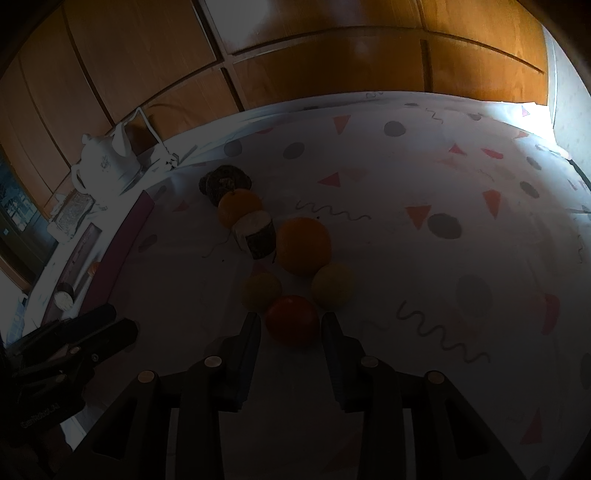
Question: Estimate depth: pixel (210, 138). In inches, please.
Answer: 16.0

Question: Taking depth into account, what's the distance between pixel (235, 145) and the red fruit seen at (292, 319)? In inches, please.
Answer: 11.4

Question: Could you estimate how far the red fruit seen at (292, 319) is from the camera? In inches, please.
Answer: 4.4

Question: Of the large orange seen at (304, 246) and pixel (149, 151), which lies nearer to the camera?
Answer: large orange seen at (304, 246)

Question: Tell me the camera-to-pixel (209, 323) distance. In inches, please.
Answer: 5.8

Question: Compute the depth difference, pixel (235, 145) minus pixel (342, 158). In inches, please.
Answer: 2.6

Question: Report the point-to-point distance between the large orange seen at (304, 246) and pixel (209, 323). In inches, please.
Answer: 3.3

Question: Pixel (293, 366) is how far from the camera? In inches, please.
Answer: 4.6

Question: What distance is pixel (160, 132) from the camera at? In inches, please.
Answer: 17.3

